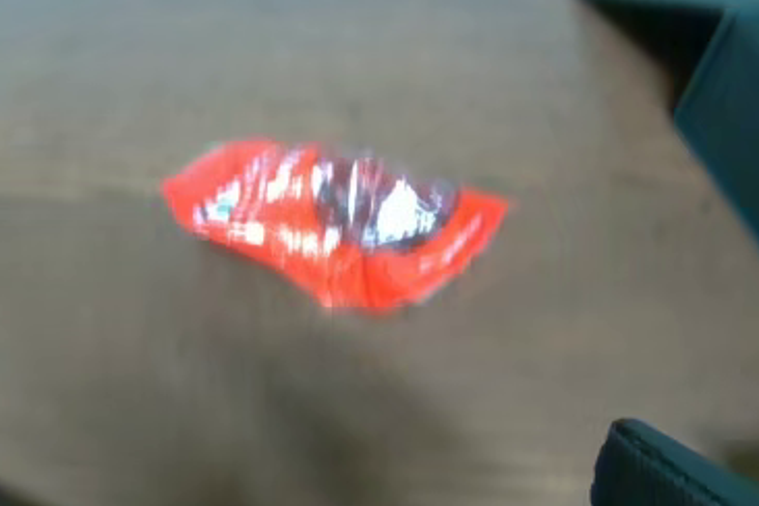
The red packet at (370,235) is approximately 72 mm in width.
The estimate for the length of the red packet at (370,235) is 148 mm.
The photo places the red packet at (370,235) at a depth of 318 mm.
